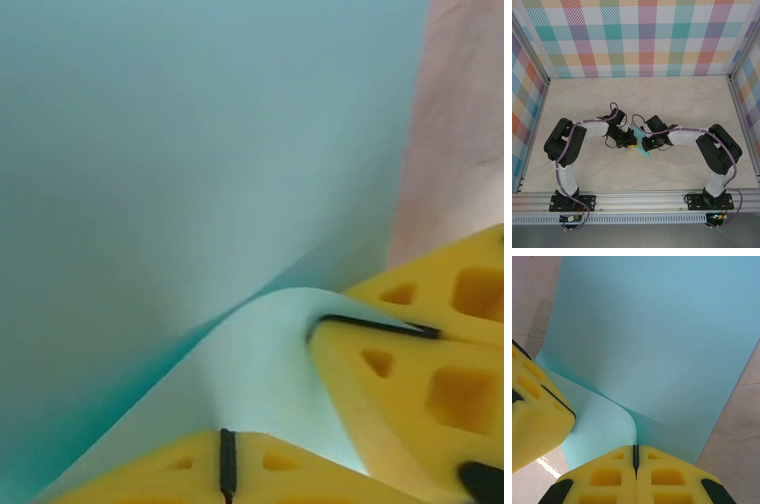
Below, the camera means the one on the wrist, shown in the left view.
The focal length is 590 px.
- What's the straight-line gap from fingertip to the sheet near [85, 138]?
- roughly 0.058 m
